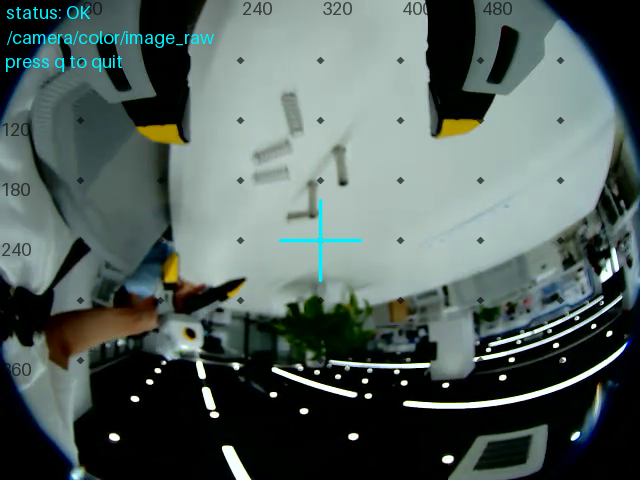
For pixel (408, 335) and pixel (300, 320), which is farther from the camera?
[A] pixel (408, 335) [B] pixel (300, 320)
A
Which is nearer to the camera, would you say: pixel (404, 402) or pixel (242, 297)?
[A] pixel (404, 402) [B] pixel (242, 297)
B
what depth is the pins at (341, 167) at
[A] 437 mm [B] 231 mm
B
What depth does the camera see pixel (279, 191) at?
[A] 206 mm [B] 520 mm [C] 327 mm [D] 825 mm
C
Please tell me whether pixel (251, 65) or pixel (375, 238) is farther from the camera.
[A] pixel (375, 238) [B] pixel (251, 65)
A
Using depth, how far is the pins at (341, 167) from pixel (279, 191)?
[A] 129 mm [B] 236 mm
A
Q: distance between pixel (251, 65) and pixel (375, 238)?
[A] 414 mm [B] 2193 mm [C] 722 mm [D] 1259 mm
A
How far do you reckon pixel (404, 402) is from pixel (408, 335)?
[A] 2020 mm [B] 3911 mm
A
